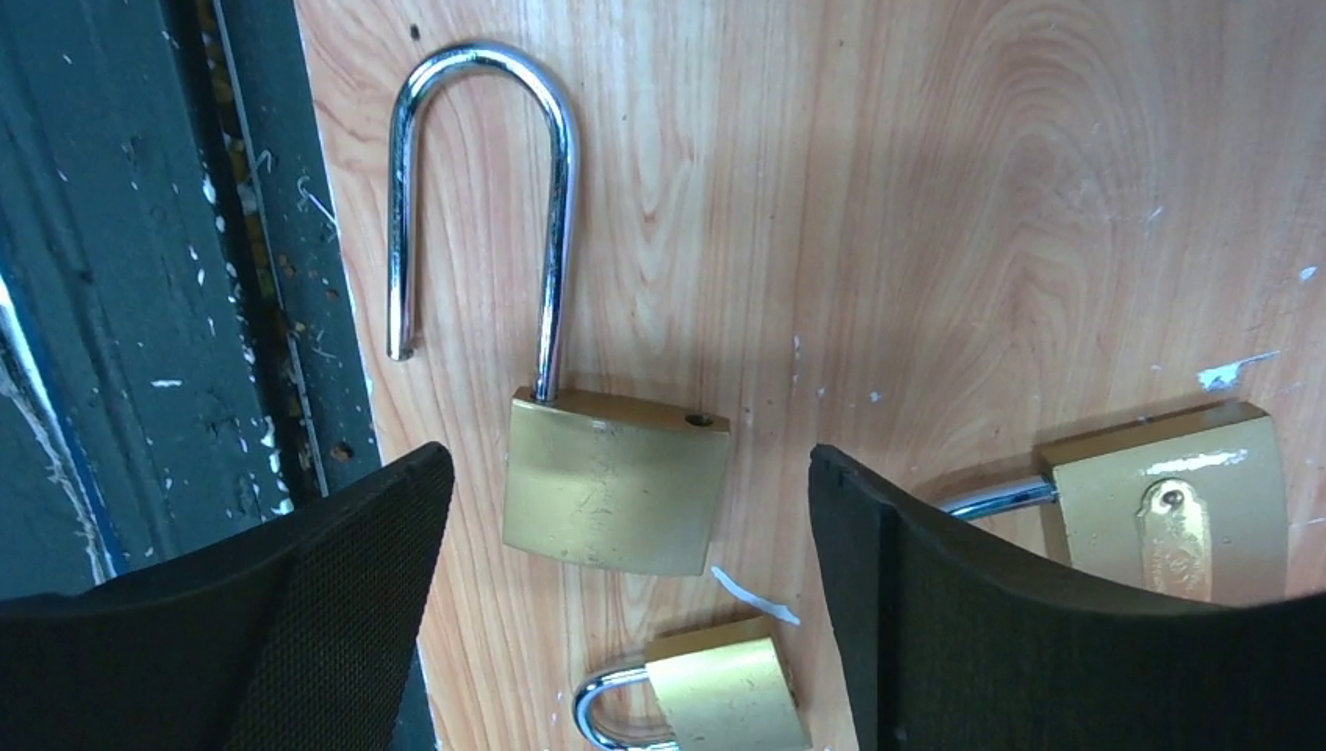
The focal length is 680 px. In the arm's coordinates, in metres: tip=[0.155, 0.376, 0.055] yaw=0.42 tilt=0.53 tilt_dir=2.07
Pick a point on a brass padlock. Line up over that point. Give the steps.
Brass padlock: at (1167, 520)
Going straight down, the gripper lands at: (638, 417)
Offset right in the image ≈ 0.133 m
Offset up in the image ≈ -0.022 m
Image right, in the arm's axes = (cos(yaw), sin(yaw)) = (cos(0.42), sin(0.42)) = (0.913, 0.408)
Image up, in the arm's axes = (-sin(yaw), cos(yaw)) = (-0.408, 0.913)
Move = offset right * image right + offset up * image up = 0.133 * (0.913, 0.408) + (-0.022) * (-0.408, 0.913) = (0.130, 0.034) m
Goal = tip + move = (0.155, 0.376) + (0.130, 0.034) = (0.285, 0.410) m
Length of the move = sqrt(0.130^2 + 0.034^2) = 0.134 m
Lined up before moving (within 0.02 m)? 0.134 >= 0.02, so no
